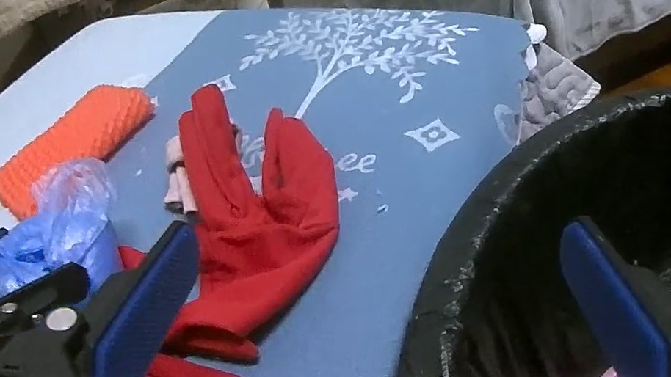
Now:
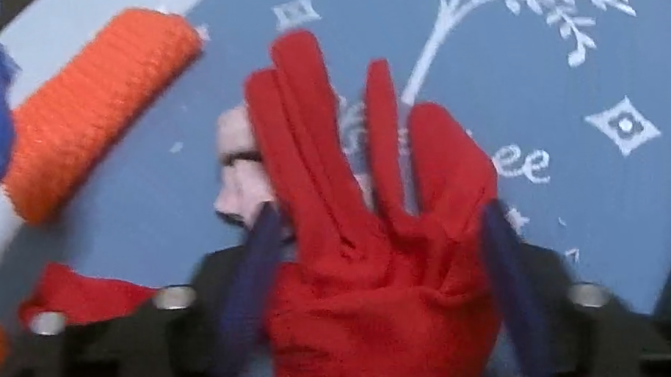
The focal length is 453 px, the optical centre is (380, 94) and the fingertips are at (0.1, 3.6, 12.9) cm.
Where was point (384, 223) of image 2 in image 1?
[263, 197]
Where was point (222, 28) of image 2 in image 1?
[168, 99]
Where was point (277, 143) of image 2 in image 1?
[198, 150]
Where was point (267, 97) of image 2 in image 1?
[188, 128]
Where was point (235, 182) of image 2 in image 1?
[176, 182]
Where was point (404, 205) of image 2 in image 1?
[276, 186]
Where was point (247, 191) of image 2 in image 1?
[183, 186]
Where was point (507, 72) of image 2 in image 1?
[356, 111]
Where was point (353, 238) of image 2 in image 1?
[244, 204]
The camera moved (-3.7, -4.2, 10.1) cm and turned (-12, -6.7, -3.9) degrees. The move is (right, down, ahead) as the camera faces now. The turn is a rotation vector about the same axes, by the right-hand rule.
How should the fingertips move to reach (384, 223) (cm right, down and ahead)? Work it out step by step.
Match in image 1: (263, 197)
Lens distortion: small
Without the rotation = (263, 197) rotated by (12, 6.7, 3.9) degrees = (317, 93)
Shift in y = 93 - 223 = -130 px
Pixels from centre = 93 - 94 = -1 px
Depth = (focal length × move down - pixels from centre × move ahead) / shift = (453 × (-4.2) - (-1) × 10.1) / (-130) = (-1902.6 - (-10.1)) / (-130) = -1892.5 / (-130) = 14.6 cm
Right of the camera = (x - centre x) × depth / focal length = (384 - 380) × 14.6 / 453 = 0.1 cm
Down from the camera = (y - centre y) × depth / focal length = (223 - 94) × 14.6 / 453 = 4.2 cm
From the fingertips = (right, down, depth) - fingertips = (0.1, 4.2, 14.6) - (0.1, 3.6, 12.9) = (0.0, 0.6, 1.7) cm
Would closing now pinch that exact spot? maybe
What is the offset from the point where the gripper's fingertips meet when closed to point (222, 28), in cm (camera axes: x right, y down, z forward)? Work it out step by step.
Match in image 1: (168, 99)
Lens distortion: too large to triangulate
Depth ≈ 26.3 cm
Right of the camera ≈ -9.6 cm
Down from the camera ≈ -4.0 cm
From the fingertips = (right, down, depth) - fingertips = (-9.6, -4.0, 26.3) - (0.1, 3.6, 12.9) = (-9.7, -7.6, 13.4) cm
Would closing now pinch that exact spot? no
